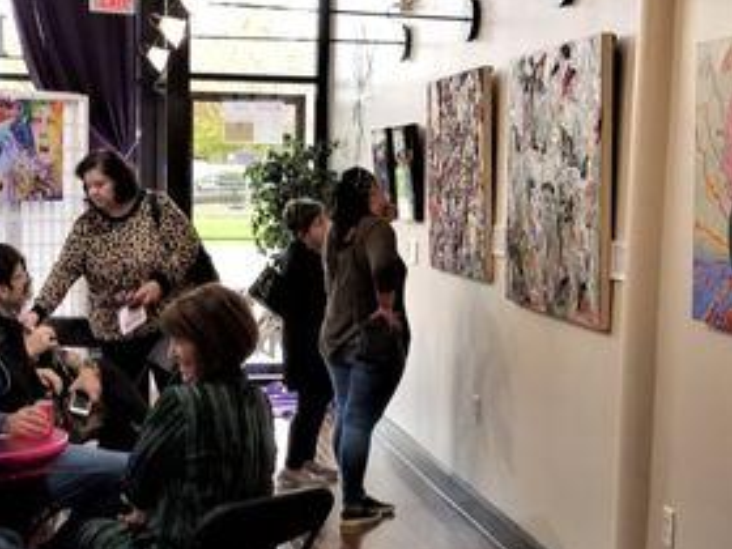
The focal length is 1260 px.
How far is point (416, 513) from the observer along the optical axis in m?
5.71

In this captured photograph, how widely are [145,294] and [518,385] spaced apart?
1.54 metres

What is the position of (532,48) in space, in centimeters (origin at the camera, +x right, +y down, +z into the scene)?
(65, -89, 494)

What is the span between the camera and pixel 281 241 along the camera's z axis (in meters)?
8.11

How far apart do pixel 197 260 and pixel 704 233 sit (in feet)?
7.46

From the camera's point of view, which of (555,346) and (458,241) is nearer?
(555,346)

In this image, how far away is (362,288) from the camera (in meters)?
5.43

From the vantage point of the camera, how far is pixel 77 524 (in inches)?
156

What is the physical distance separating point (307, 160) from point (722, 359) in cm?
510

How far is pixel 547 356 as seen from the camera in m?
4.75

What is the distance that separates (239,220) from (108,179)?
4.35m

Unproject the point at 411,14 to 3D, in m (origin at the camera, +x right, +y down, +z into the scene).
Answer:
(0.23, -1.27, 6.21)

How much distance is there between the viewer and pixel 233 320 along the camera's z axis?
3004 millimetres

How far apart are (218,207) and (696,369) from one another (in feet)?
19.5

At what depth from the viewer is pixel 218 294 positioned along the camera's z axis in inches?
119

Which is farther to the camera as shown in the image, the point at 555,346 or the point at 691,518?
the point at 555,346

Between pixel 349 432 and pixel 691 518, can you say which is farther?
pixel 349 432

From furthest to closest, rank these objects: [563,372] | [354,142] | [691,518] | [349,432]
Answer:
[354,142]
[349,432]
[563,372]
[691,518]

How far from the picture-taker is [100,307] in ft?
16.0

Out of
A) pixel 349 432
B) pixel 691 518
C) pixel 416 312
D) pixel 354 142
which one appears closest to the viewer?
pixel 691 518

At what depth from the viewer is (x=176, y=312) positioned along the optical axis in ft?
9.85

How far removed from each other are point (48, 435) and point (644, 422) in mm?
1720

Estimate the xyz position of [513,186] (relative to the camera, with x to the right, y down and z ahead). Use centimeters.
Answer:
(59, -35, 498)
